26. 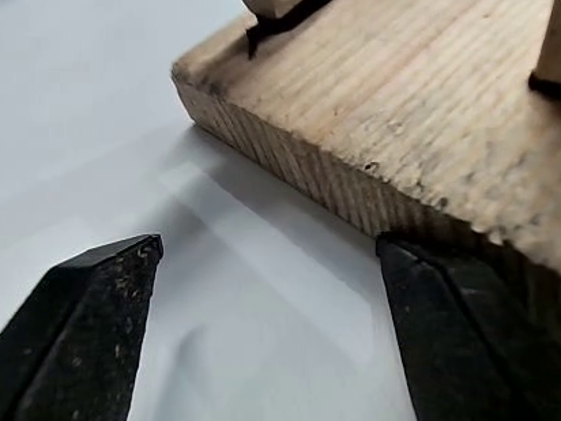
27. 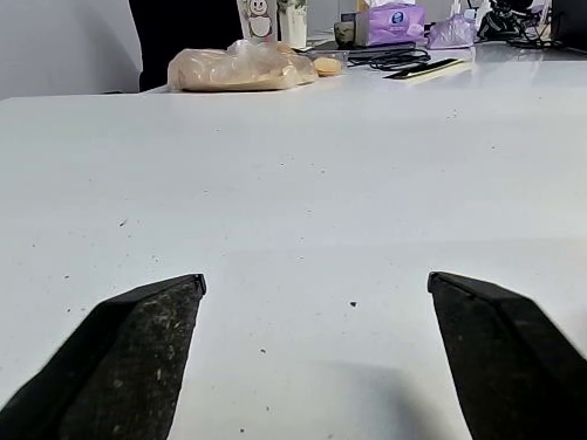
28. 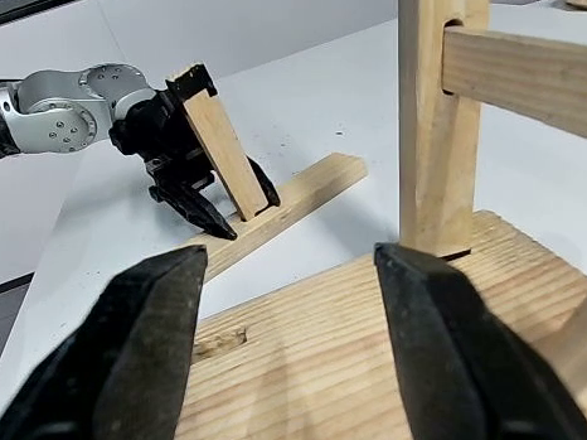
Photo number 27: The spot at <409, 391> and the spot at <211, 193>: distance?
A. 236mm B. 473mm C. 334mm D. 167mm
D. 167mm
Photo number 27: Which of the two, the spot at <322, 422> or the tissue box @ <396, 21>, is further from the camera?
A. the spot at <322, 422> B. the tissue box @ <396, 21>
B. the tissue box @ <396, 21>
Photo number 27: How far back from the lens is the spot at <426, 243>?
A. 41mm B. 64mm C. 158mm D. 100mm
C. 158mm
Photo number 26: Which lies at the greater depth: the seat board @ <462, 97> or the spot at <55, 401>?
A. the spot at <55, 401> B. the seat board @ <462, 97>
B. the seat board @ <462, 97>
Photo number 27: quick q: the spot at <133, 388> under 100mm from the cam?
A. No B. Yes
B. Yes
